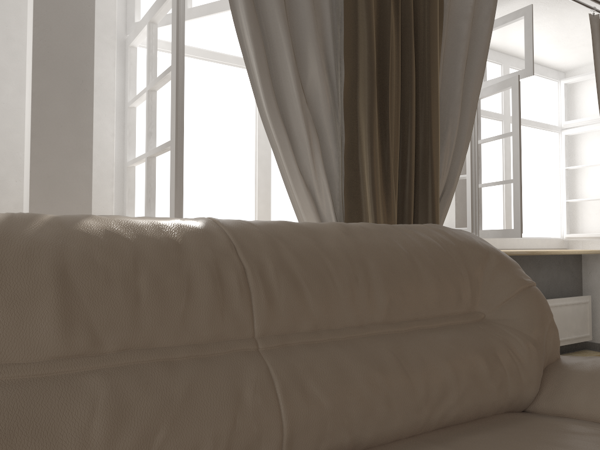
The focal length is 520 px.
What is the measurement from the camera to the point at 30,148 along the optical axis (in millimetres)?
1758

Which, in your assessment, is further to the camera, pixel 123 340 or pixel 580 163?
pixel 580 163

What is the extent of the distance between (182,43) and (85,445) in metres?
1.51

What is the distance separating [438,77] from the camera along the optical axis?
2187mm

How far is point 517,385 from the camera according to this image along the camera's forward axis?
3.85 ft

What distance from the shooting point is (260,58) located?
1.83m

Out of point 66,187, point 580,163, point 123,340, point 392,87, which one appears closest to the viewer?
point 123,340

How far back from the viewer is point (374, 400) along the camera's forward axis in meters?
0.95

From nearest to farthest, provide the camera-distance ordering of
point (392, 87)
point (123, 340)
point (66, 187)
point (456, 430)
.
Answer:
point (123, 340) < point (456, 430) < point (66, 187) < point (392, 87)

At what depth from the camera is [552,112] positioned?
4.38 metres

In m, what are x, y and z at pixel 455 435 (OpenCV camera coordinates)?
(0.31, 0.41, 1.02)

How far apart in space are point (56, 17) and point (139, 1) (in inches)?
27.3

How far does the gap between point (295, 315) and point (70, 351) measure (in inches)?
15.5

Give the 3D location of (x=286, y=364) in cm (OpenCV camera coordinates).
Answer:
(-2, 24, 90)

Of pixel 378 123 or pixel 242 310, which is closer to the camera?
pixel 242 310

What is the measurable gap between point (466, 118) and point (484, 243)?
1173 mm

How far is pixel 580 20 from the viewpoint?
11.1 ft

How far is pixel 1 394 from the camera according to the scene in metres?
0.68

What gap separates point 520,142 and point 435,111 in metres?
0.99

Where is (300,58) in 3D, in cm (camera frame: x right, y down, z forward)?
(0, -63, 197)

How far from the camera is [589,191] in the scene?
421cm

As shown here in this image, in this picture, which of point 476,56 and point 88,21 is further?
point 476,56

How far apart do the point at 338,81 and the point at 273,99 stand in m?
0.33
